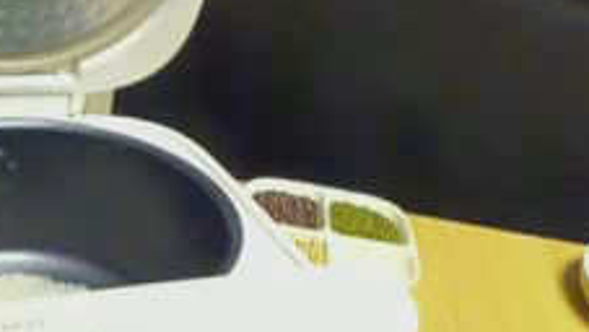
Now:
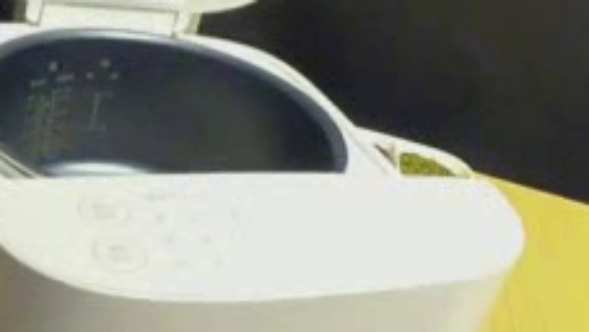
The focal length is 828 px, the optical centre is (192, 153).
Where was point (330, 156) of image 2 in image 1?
[226, 244]
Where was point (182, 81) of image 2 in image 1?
[80, 167]
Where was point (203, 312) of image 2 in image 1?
out of view
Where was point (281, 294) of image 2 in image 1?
out of view
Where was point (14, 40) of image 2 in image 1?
out of view
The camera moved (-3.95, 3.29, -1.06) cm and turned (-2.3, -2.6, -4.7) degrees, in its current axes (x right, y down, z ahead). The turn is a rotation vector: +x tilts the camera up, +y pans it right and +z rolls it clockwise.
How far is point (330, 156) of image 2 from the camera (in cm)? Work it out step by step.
In image 1: (226, 244)
Lens distortion: too large to triangulate
Depth by eye ≈ 43.2 cm
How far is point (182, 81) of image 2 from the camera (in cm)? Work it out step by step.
In image 1: (80, 167)
Lens distortion: too large to triangulate
Depth by eye ≈ 51.4 cm
